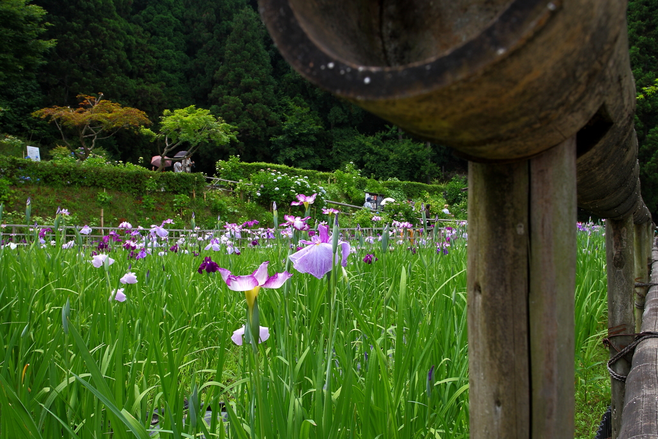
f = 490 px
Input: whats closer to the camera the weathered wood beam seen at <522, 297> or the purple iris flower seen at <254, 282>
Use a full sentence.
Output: The weathered wood beam seen at <522, 297> and the purple iris flower seen at <254, 282> differ in depth, and the closer of them is the weathered wood beam.
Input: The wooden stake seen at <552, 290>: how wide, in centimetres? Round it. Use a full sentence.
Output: From the image, the width of the wooden stake seen at <552, 290> is estimated at 6 centimetres.
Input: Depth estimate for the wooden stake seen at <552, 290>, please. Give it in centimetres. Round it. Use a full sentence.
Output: Seen from the camera, the wooden stake seen at <552, 290> lies at a depth of 75 centimetres.
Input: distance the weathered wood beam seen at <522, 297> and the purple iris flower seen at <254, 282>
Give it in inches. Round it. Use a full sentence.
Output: The estimated distance from the purple iris flower seen at <254, 282> to the weathered wood beam seen at <522, 297> is 18 inches.
